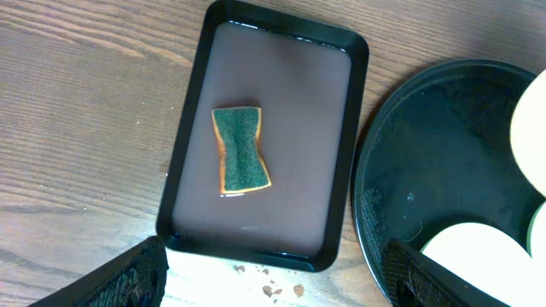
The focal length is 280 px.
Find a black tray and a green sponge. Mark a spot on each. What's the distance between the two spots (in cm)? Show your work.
Black tray: at (426, 145), depth ≈ 35.1 cm
Green sponge: at (241, 150), depth ≈ 29.9 cm
Offset across the image ≈ 23.0 cm
Depth offset = 35.1 − 29.9 = 5.2 cm
Straight-line distance = √(offset across the image² + depth offset²) = √(23.0² + 5.2²) = 23.6 cm
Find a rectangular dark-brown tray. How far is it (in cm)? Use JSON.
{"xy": [194, 111], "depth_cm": 31.7}
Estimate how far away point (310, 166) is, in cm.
33.1
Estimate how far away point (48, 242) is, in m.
0.290
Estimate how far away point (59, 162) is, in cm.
29.8
